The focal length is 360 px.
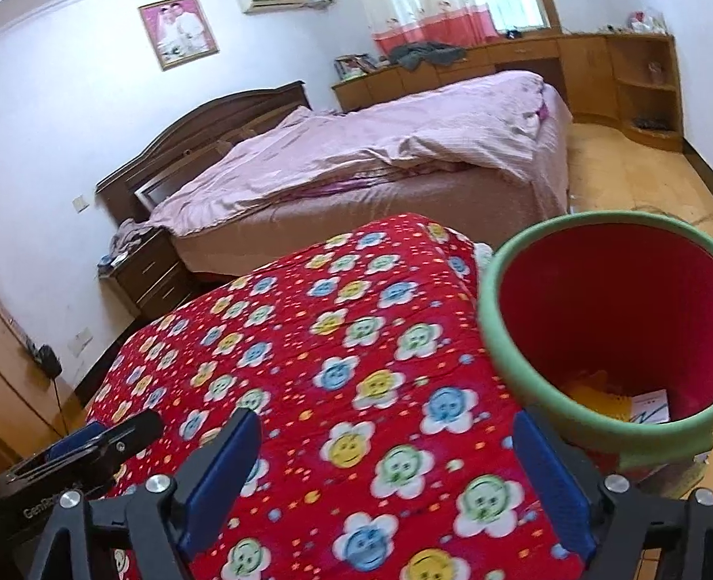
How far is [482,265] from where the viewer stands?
529 mm

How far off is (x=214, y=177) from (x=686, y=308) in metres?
2.283

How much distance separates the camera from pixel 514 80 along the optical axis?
1.467 m

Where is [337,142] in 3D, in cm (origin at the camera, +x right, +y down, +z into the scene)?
(-9.9, -70.5, 158.8)

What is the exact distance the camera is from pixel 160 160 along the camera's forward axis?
2.022 m

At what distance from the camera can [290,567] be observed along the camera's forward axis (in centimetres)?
16.4

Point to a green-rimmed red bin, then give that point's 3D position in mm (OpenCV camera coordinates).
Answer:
(623, 342), at (325, 59, 338)

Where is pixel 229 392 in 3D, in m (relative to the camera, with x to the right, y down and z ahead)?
(-0.127, 0.099, 0.324)

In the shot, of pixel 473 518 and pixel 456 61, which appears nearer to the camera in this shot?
pixel 473 518

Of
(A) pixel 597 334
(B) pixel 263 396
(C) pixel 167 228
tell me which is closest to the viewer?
(B) pixel 263 396

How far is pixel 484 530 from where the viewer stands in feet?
0.475

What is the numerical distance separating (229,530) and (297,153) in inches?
73.47

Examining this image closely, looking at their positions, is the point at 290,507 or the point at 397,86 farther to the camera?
the point at 397,86

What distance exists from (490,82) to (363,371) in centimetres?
200.4

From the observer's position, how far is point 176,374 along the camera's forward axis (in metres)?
0.398

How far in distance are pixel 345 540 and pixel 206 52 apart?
314.0 centimetres

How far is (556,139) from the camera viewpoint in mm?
1033

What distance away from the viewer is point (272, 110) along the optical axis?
2742 millimetres
